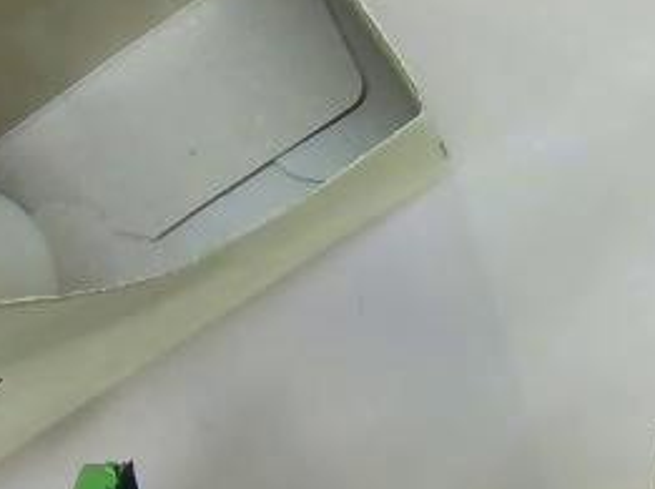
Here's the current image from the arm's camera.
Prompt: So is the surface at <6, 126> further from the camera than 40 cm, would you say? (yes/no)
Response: no

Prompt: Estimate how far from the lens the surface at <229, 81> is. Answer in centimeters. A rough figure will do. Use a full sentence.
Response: In camera coordinates, the surface at <229, 81> has a depth of 26 cm.

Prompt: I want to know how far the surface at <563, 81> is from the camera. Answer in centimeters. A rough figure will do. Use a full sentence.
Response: The distance from the camera to the surface at <563, 81> is 24 cm.

